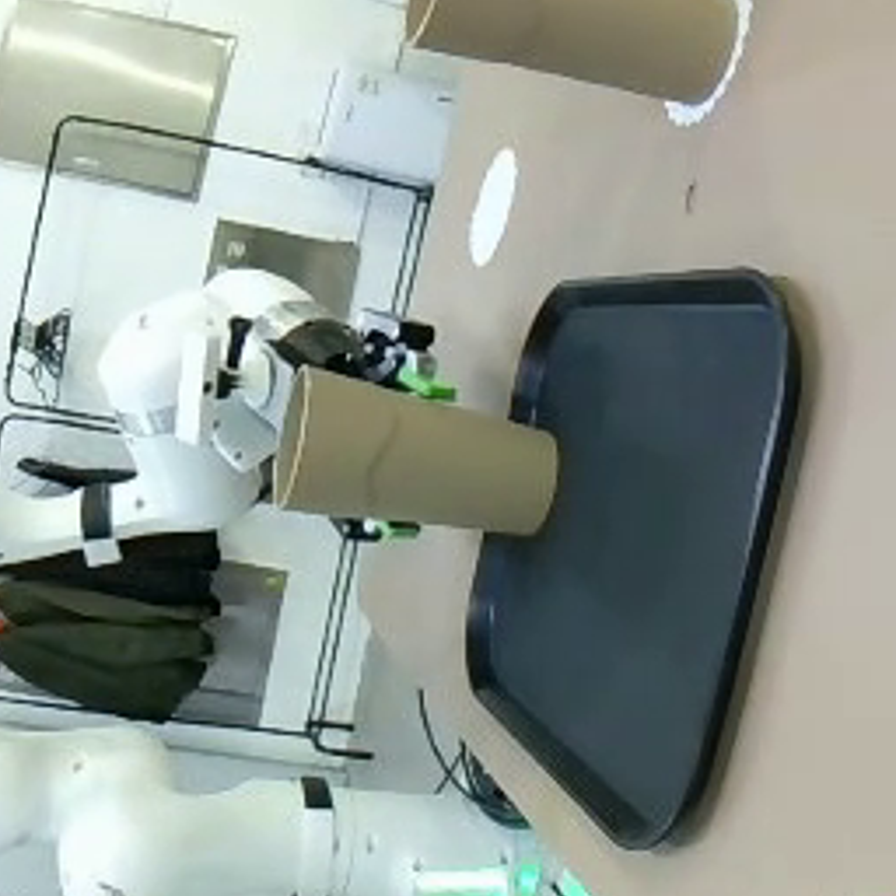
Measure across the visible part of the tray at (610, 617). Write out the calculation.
True size ≈ 26.5 cm
Edges: (572, 795), (681, 278)
Size in pixels = √((681 - 572)² + (795 - 278)²) = 528 px
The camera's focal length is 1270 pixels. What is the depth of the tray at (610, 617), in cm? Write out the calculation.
Distance = focal length × true size / size in pixels = 1270 × 26.5 / 528 = 63.7 cm
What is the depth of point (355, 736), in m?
4.708
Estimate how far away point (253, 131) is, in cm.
419.6
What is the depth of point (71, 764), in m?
1.025
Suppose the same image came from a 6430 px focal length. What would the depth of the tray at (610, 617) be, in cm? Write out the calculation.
Distance = focal length × true size / size in pixels = 6430 × 26.5 / 528 = 322.7 cm
